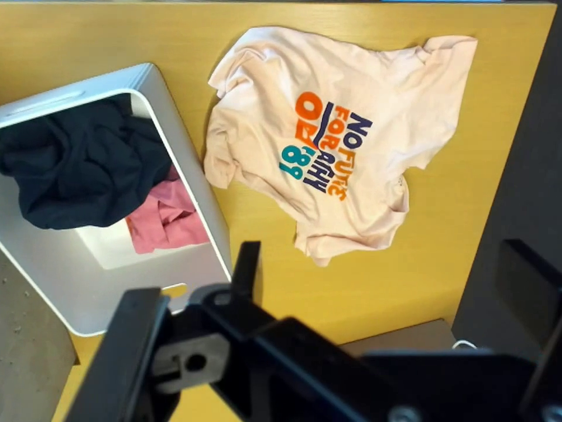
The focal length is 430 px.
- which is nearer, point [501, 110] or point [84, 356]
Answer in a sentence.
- Weighing point [501, 110] against point [84, 356] for camera distance, the nearer is point [501, 110].
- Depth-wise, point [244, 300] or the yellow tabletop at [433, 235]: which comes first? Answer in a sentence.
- Of point [244, 300] and the yellow tabletop at [433, 235], the one in front from the camera's view is point [244, 300].
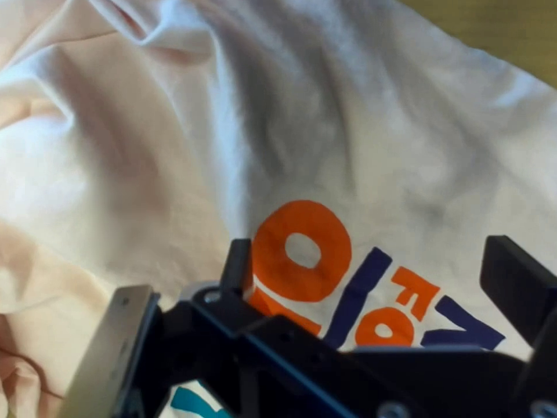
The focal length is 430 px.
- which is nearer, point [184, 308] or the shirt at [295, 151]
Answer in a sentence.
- Weighing point [184, 308] against the shirt at [295, 151] for camera distance, the nearer is point [184, 308].
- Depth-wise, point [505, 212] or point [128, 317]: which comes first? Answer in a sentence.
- Of point [505, 212] and point [128, 317], the one in front from the camera's view is point [128, 317].
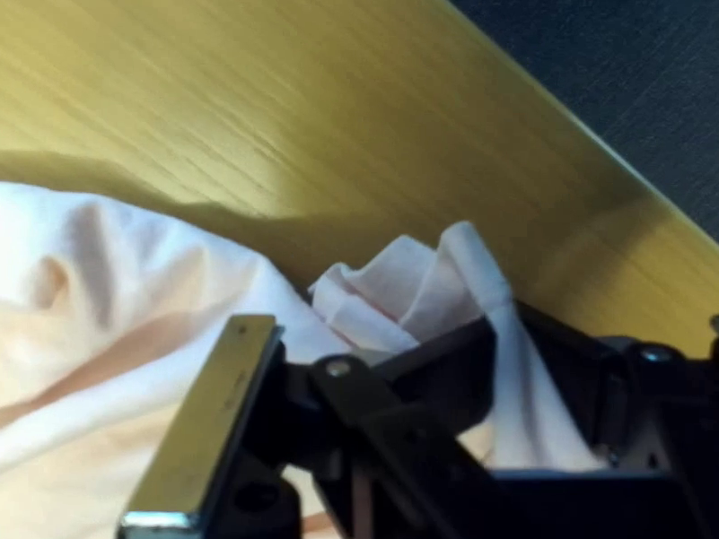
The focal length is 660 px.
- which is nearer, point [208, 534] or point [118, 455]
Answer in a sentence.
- Weighing point [208, 534] against point [118, 455] for camera distance, the nearer is point [208, 534].
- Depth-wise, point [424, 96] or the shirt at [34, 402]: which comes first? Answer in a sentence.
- Of point [424, 96] and the shirt at [34, 402], the one in front from the camera's view is point [424, 96].
